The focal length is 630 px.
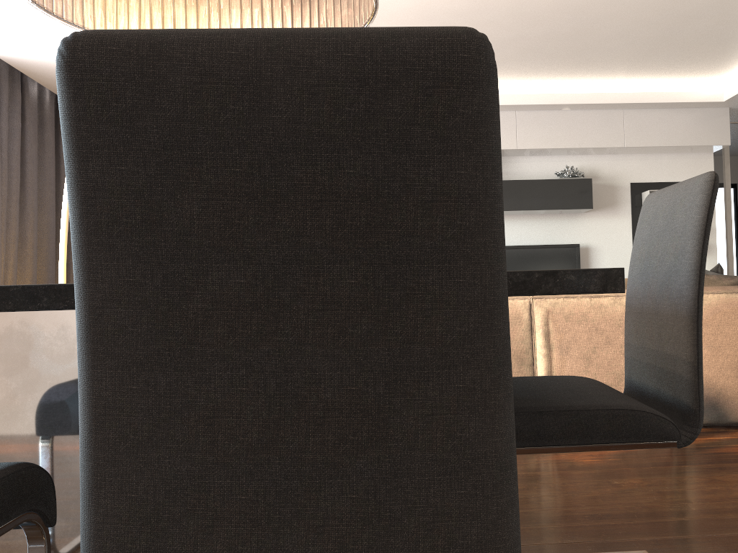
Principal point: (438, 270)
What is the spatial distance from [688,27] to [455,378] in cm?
522

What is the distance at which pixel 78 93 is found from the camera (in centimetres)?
52

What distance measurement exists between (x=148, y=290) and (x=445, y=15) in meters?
4.50

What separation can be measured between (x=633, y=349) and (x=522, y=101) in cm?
515

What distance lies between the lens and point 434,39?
0.53m

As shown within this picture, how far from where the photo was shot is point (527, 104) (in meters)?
6.38

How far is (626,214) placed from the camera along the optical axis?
701cm

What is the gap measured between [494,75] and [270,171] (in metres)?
0.21

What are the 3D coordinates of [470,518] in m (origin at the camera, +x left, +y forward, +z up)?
(-0.03, 0.58, -0.23)

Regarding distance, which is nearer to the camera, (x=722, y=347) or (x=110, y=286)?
(x=110, y=286)

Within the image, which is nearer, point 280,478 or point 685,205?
point 280,478

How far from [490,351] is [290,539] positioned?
0.24 m

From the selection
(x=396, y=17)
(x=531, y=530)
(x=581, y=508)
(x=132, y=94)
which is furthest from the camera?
(x=396, y=17)

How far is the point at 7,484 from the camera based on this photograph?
3.04 feet

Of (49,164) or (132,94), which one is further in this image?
(49,164)

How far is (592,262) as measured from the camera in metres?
6.98

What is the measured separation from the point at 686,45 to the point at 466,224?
5.57 meters

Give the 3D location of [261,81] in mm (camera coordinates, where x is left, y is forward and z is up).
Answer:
(146, 523, 156)

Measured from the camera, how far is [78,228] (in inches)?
21.6

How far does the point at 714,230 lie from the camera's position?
7059mm

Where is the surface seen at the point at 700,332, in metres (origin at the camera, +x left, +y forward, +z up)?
(-0.53, 1.30, -0.13)

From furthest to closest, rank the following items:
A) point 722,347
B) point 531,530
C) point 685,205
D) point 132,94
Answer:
point 722,347, point 531,530, point 685,205, point 132,94

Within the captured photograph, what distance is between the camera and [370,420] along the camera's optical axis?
569mm
